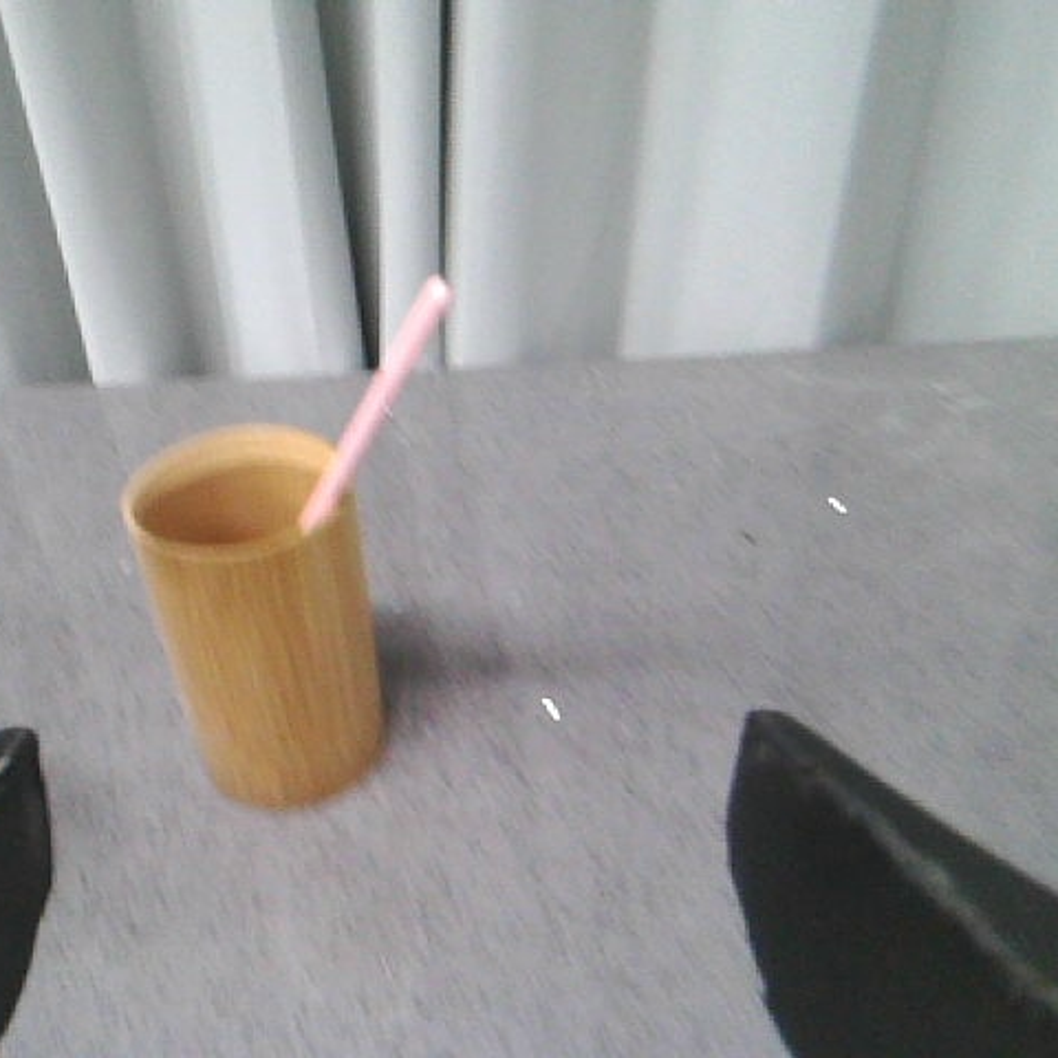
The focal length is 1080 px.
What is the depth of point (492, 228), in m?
0.664
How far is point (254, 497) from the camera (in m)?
0.426
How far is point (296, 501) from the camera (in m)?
0.421
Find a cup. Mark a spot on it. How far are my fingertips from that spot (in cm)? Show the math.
Where the fingertips would meet: pixel (413, 801), depth ≈ 11.7 cm
Cup: pixel (263, 607), depth ≈ 37.0 cm
Forward = object depth - fingertip depth = 37.0 - 11.7 = 25.3 cm
Right of the fingertips ≈ -4.5 cm
Down from the fingertips ≈ 0.4 cm
Distance = sqrt(forward^2 + right^2 + down^2) = sqrt(25.3^2 + (-4.5)^2 + 0.4^2) = 25.7 cm
